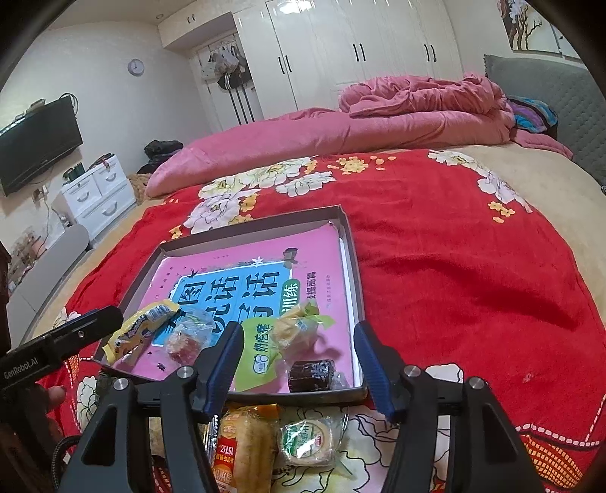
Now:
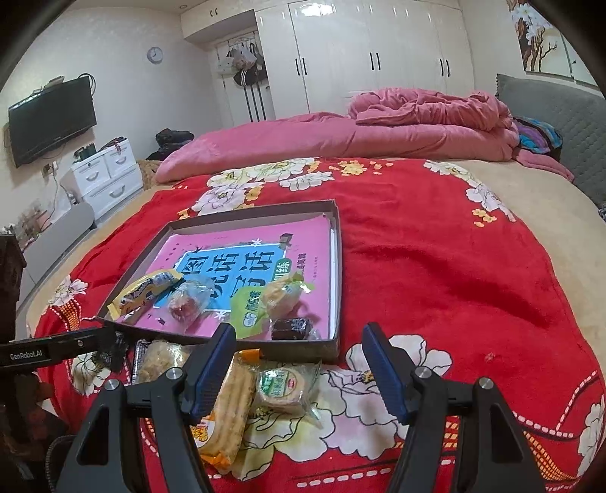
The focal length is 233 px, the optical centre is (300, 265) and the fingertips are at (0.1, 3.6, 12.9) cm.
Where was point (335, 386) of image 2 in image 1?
[367, 434]
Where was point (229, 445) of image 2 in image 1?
out of view
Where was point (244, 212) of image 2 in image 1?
[241, 226]
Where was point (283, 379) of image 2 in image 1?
[308, 434]
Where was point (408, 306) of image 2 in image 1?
[437, 325]
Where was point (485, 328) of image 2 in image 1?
[517, 341]
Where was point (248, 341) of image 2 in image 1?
[262, 393]
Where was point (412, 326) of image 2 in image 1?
[444, 351]
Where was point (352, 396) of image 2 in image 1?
[386, 445]
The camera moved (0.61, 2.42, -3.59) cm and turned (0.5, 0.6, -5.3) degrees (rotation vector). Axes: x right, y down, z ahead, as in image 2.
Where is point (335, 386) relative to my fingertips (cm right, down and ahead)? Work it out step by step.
Same point in image 1: (367, 434)
Lens distortion: too large to triangulate
Depth: about 15.1 cm
Right of the camera: about 2.5 cm
Down from the camera: about 8.7 cm
From the fingertips = (right, down, depth) - fingertips = (2.5, 8.7, 15.1) - (0.1, 3.6, 12.9) = (2.4, 5.1, 2.2) cm
Would closing now pinch that exact spot? no
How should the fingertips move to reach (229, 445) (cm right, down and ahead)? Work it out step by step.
Same point in image 1: out of view, so can't triangulate
Depth: about 11.1 cm
Right of the camera: about -4.5 cm
Down from the camera: about 11.5 cm
From the fingertips = (right, down, depth) - fingertips = (-4.5, 11.5, 11.1) - (0.1, 3.6, 12.9) = (-4.6, 7.9, -1.8) cm
Would closing now pinch that exact spot? no
